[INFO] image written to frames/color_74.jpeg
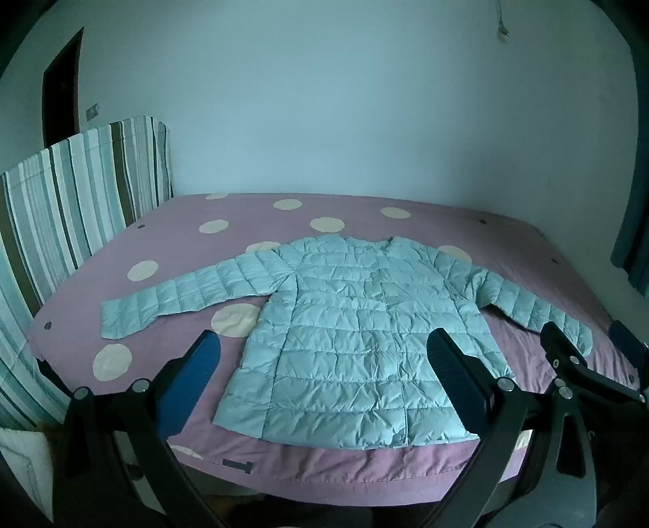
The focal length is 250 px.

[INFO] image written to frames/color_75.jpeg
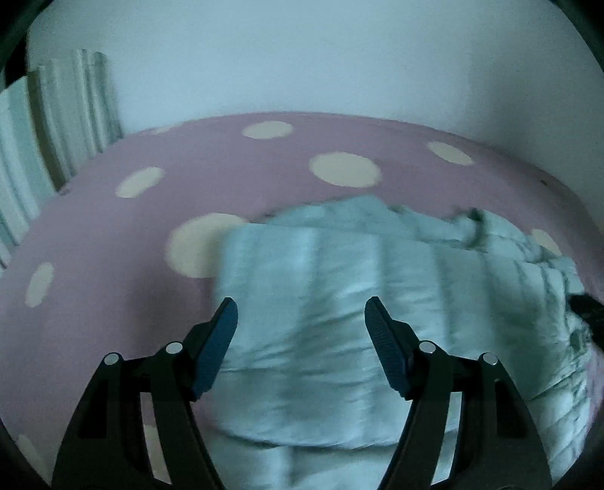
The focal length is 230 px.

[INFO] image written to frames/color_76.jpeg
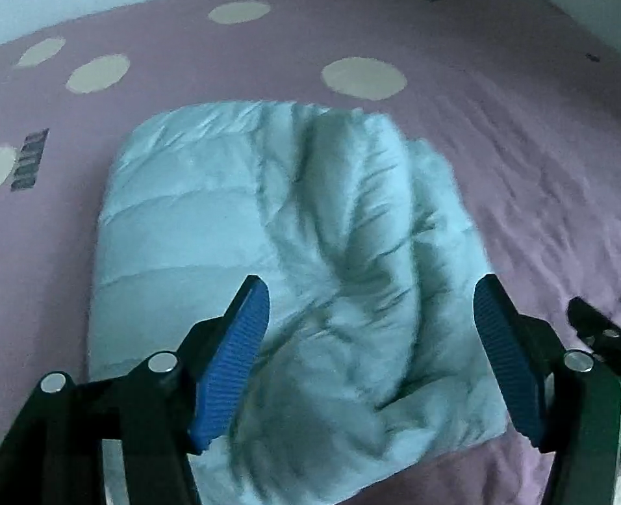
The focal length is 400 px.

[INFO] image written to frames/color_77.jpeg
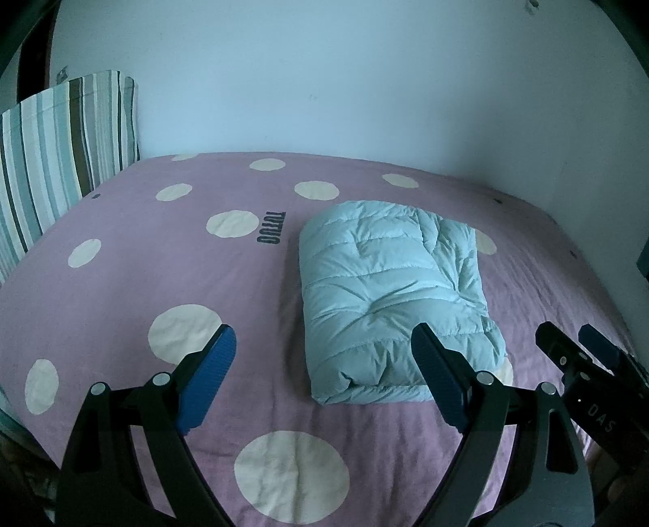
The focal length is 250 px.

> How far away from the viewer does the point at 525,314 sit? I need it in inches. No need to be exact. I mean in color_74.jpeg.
The photo places the point at 525,314 at a depth of 17 in.
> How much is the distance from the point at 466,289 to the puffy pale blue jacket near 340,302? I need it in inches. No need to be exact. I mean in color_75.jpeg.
The estimated distance from the puffy pale blue jacket near 340,302 to the point at 466,289 is 5 in.
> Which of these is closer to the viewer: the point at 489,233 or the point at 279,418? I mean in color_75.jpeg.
Of the point at 489,233 and the point at 279,418, nearest the camera position is the point at 279,418.
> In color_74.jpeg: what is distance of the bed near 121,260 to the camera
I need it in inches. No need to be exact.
The bed near 121,260 lies at roughly 23 in from the camera.
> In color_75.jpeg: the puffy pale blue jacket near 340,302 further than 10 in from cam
no
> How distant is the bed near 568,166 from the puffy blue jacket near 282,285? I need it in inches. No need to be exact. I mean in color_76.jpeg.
The segment joining the puffy blue jacket near 282,285 and the bed near 568,166 has a length of 14 in.
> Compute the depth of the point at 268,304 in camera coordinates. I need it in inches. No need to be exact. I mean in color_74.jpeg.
Looking through the camera, the point at 268,304 is about 17 in away.
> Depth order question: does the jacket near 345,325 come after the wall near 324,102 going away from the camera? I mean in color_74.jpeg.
no
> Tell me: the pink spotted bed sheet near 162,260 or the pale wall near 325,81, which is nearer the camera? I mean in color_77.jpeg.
Weighing the pink spotted bed sheet near 162,260 against the pale wall near 325,81 for camera distance, the nearer is the pink spotted bed sheet.
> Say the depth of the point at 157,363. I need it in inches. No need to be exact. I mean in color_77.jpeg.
The distance between the lens and the point at 157,363 is 8 in.
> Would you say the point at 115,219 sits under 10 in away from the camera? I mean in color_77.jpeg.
no
